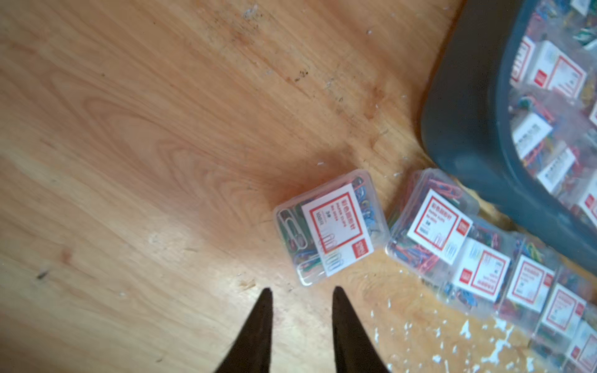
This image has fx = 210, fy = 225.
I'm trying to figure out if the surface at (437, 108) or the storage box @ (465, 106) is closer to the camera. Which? The storage box @ (465, 106).
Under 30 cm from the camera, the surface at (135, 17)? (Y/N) Y.
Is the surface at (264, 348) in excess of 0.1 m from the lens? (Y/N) N.
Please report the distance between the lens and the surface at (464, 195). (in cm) 15.9 cm.
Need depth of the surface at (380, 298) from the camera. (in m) 0.174 m.
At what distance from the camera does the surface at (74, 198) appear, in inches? 4.8 in.
